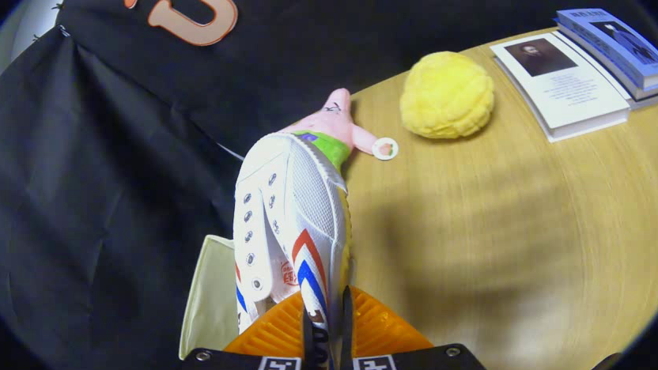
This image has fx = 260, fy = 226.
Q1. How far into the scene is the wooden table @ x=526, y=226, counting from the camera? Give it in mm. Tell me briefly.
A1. The wooden table @ x=526, y=226 is at a depth of 257 mm.

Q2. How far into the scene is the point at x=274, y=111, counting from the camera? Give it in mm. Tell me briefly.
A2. The point at x=274, y=111 is at a depth of 1005 mm.

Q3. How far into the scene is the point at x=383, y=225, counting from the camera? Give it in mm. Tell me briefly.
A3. The point at x=383, y=225 is at a depth of 410 mm.

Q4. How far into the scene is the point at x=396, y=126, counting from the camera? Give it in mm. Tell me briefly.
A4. The point at x=396, y=126 is at a depth of 508 mm.

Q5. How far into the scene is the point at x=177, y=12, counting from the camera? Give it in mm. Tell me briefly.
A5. The point at x=177, y=12 is at a depth of 587 mm.

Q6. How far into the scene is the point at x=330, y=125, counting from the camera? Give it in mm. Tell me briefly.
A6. The point at x=330, y=125 is at a depth of 502 mm.

